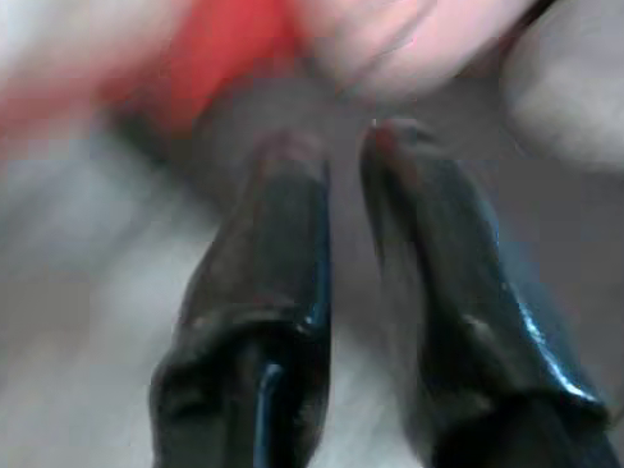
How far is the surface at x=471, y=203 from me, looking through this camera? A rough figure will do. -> Depth: 0.07 meters.
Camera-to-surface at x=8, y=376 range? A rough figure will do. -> Roughly 0.85 meters from the viewpoint.
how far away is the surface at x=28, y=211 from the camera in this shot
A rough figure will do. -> 0.86 meters, roughly.
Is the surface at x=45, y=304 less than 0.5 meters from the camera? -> no
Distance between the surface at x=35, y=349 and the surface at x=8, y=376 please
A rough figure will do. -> Looks like 0.06 meters.
